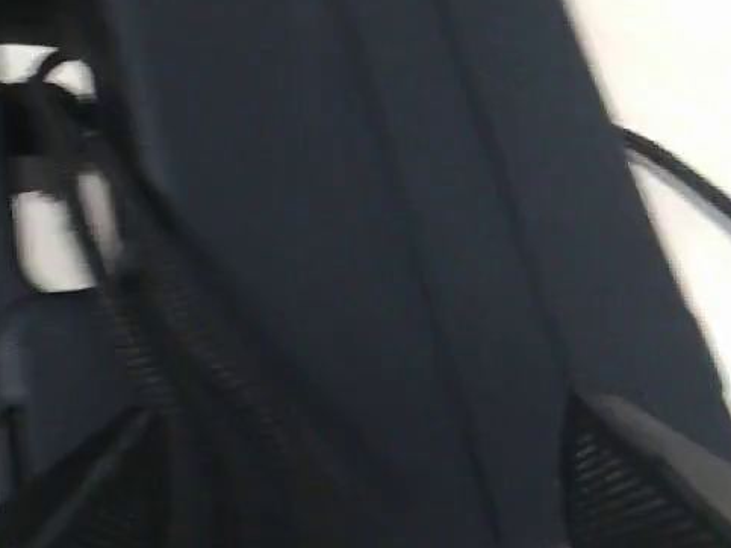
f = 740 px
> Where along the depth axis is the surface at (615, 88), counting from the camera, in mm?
Estimated at 301 millimetres.
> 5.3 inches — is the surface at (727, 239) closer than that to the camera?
No.
